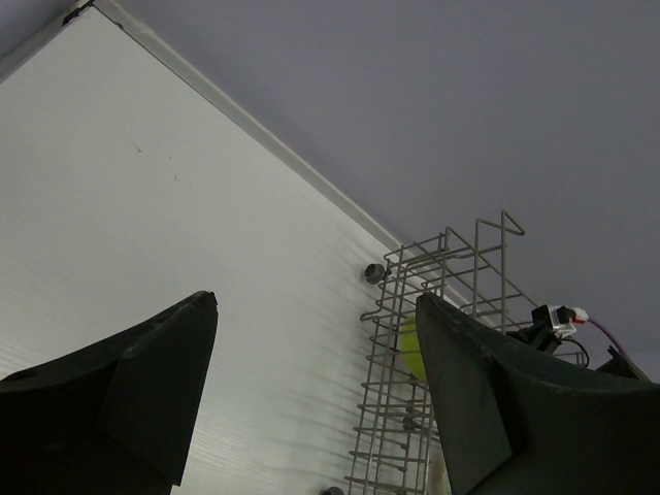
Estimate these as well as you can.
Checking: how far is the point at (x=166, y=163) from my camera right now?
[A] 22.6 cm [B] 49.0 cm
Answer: [B] 49.0 cm
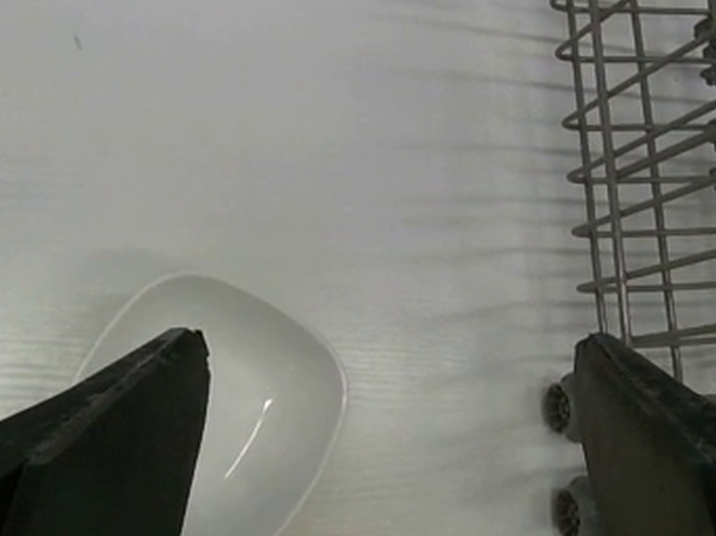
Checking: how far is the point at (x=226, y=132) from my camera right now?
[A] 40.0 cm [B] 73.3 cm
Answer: [A] 40.0 cm
